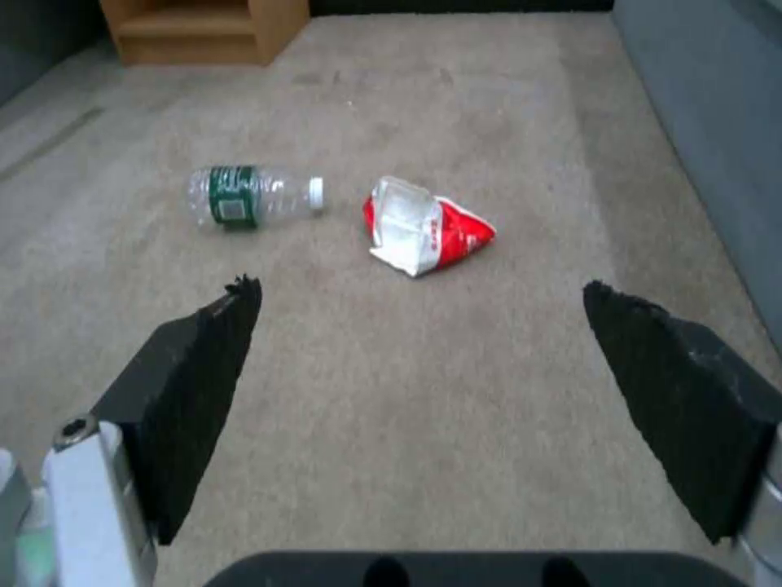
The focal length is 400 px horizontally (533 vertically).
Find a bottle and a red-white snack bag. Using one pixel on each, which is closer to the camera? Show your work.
Bottle: pixel (240, 194), depth ≈ 51.1 cm
Red-white snack bag: pixel (422, 233), depth ≈ 45.8 cm
Comparison: 45.8 < 51.1
Closer: red-white snack bag
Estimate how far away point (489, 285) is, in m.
0.452
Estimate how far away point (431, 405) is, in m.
0.362
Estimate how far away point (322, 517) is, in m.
0.309
